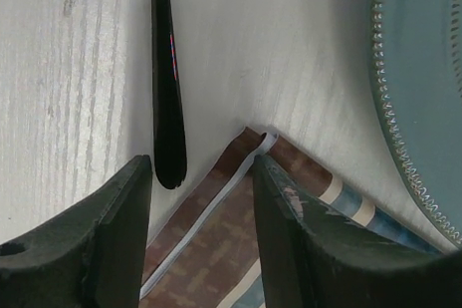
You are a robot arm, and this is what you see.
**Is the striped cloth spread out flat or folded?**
The striped cloth is folded.

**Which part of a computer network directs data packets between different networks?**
A router

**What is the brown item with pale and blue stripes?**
A folded striped cloth

**Is the gripper's aim off the slender black handle located at (164, 68) by no more than 10 mm? Yes or no?**
no

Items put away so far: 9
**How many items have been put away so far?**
9 items

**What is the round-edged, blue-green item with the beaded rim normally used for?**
Serving or holding food

